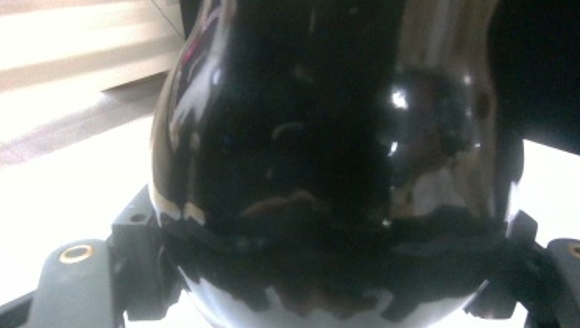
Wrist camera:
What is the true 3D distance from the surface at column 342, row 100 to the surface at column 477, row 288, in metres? Roughly 0.05 m
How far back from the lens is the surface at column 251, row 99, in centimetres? Roughly 5 cm
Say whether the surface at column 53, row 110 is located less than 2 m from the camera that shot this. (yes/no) Yes
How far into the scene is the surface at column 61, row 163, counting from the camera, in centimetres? Roughly 33 cm
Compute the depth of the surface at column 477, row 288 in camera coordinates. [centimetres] Roughly 7 cm
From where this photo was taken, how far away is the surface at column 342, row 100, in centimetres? Roughly 5 cm
